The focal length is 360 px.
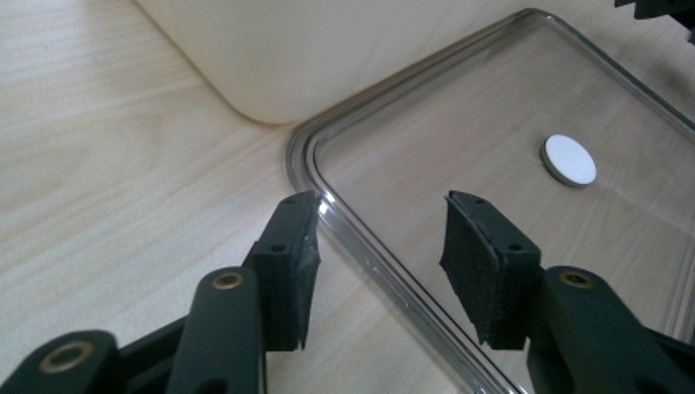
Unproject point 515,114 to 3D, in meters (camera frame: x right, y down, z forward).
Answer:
(0.109, -0.054, 0.231)

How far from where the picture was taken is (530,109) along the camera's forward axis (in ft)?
0.785

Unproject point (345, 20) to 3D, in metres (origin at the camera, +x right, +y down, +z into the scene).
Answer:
(-0.001, -0.061, 0.123)

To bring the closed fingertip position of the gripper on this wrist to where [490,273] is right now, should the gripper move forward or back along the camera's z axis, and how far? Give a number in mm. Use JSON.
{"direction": "back", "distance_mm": 40}

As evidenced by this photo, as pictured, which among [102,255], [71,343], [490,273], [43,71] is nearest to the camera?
[71,343]

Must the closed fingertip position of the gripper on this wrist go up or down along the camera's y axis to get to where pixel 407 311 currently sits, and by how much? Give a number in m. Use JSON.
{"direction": "down", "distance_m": 0.038}

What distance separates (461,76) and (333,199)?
0.137 metres

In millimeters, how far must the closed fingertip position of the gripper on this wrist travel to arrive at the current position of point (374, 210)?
48

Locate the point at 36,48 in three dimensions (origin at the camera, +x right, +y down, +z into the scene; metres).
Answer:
(-0.131, -0.063, 0.149)

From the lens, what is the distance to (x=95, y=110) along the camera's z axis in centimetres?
14.3

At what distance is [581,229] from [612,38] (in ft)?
0.858

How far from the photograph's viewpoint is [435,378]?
0.440 feet

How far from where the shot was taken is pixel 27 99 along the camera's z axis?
0.450 ft

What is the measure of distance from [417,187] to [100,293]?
135 mm

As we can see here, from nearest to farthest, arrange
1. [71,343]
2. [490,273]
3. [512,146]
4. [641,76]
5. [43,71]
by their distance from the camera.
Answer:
[71,343]
[490,273]
[43,71]
[512,146]
[641,76]

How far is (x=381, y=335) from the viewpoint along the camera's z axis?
0.444ft

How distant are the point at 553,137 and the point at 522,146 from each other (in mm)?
23

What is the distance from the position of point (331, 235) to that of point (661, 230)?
21.2 centimetres

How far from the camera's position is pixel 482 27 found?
0.254m

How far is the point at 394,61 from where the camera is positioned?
0.188 metres

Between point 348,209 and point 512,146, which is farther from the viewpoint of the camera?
point 512,146

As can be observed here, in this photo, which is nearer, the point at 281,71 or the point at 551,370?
the point at 551,370

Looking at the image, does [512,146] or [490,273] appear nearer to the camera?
[490,273]

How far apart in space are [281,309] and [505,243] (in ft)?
0.155

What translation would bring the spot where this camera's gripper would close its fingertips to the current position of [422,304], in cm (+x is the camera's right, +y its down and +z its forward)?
(2.1, 3.7, 3.3)

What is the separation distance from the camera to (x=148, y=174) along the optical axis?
13.8 cm

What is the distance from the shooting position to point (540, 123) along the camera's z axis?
235 mm
